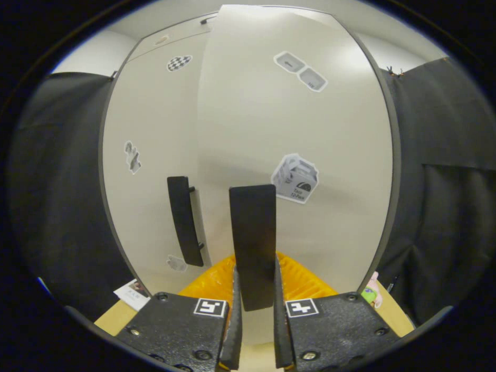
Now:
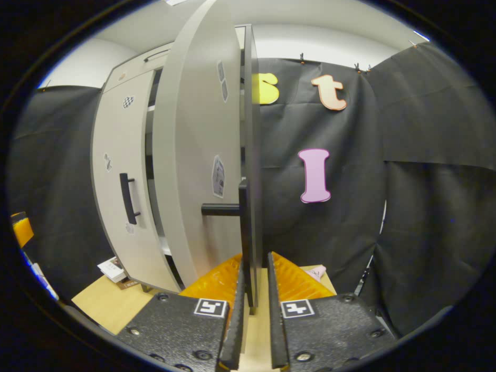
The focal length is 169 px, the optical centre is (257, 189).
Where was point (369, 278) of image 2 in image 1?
[400, 278]
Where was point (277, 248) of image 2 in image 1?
hidden
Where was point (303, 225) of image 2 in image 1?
hidden
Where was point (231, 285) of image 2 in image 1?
on the gripper
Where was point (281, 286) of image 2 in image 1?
on the gripper
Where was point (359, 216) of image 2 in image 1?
[399, 219]
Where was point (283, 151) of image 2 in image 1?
hidden
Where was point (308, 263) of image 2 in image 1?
hidden
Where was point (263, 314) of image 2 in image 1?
hidden
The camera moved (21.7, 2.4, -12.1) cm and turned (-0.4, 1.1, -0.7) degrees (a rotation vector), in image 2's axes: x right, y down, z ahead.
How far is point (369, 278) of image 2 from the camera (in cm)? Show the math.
Same point in image 1: (400, 278)
Lens distortion: too large to triangulate
Depth by eye ≈ 89.0 cm
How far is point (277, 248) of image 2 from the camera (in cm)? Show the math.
Same point in image 1: hidden, so can't triangulate
Depth by eye ≈ 93.4 cm
